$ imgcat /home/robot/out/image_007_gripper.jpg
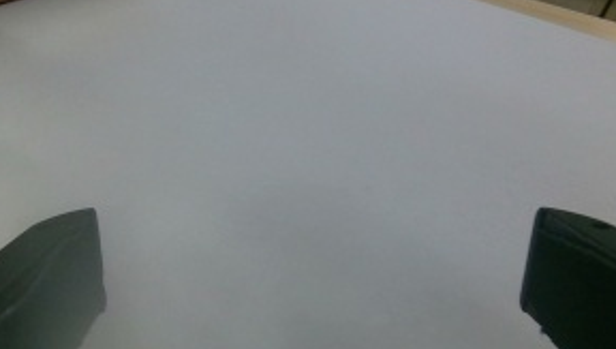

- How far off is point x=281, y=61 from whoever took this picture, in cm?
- About 29.9 centimeters
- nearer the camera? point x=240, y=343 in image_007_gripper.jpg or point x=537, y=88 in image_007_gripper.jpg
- Point x=240, y=343 in image_007_gripper.jpg
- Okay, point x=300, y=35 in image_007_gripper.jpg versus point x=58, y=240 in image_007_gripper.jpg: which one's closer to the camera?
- Point x=58, y=240 in image_007_gripper.jpg
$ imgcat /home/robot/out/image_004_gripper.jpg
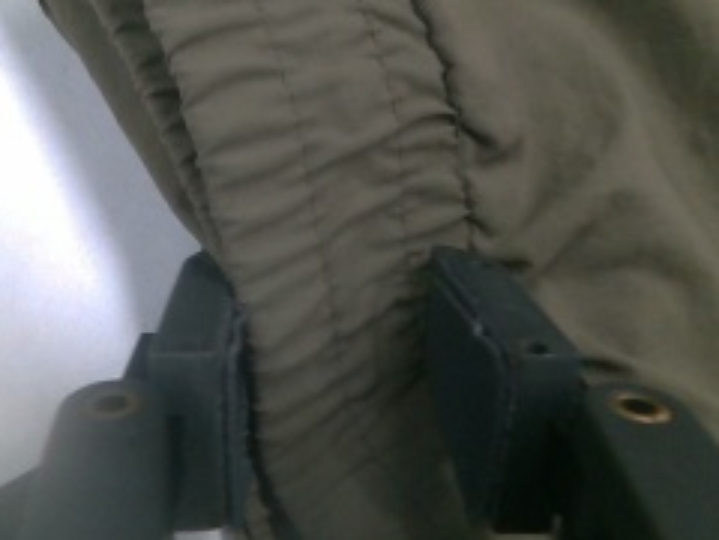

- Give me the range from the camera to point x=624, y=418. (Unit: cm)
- About 6.6 centimeters
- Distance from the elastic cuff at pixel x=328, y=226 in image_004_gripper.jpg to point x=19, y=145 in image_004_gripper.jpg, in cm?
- About 6.1 centimeters
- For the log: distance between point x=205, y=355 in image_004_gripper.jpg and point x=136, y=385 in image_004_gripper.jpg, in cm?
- About 0.8 centimeters
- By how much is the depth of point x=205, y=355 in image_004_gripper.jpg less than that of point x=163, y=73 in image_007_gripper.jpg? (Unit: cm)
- 20.9 centimeters
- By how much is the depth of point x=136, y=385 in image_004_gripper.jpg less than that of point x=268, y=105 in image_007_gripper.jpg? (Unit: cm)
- 19.5 centimeters
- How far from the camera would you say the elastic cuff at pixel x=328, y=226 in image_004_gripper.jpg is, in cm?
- About 8.6 centimeters
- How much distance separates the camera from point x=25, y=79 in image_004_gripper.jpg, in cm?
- About 11.1 centimeters
